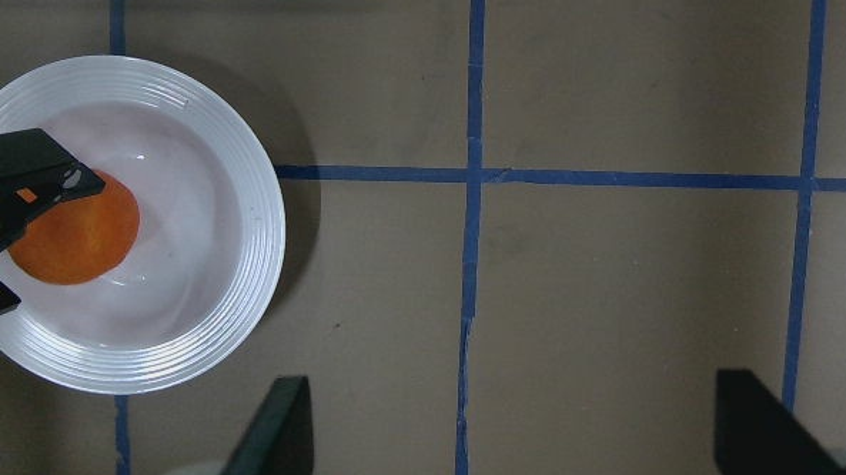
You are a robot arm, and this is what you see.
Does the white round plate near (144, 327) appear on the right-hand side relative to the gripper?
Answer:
Nope
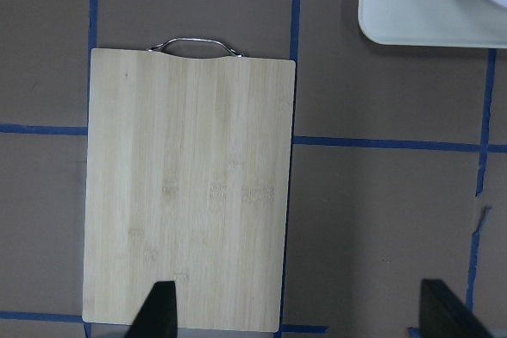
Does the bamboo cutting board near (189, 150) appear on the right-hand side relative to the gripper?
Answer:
Nope
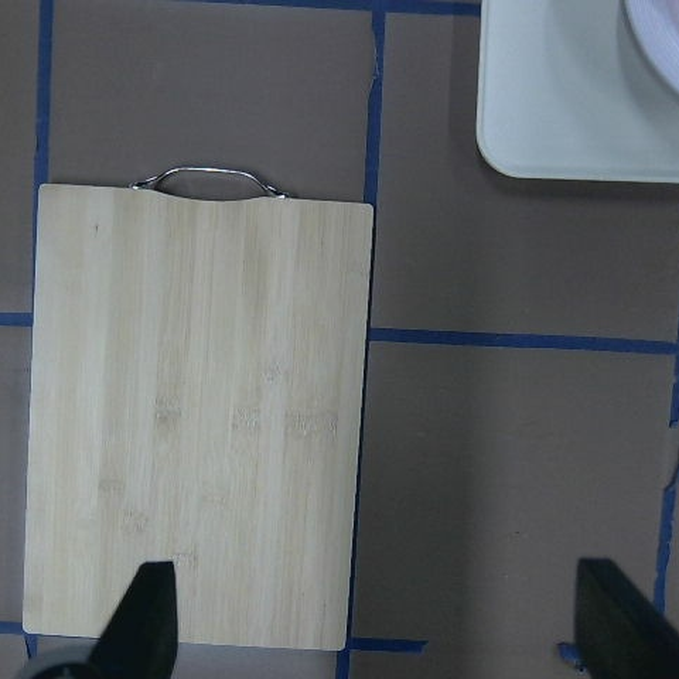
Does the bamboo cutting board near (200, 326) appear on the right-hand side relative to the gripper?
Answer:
Nope
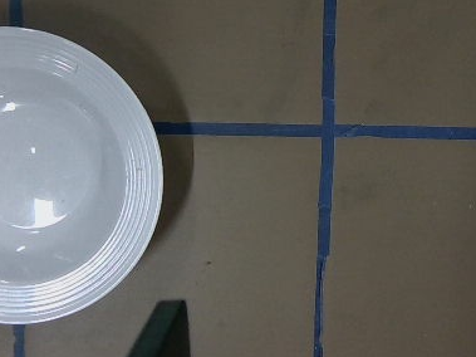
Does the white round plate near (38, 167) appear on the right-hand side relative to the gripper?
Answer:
Nope
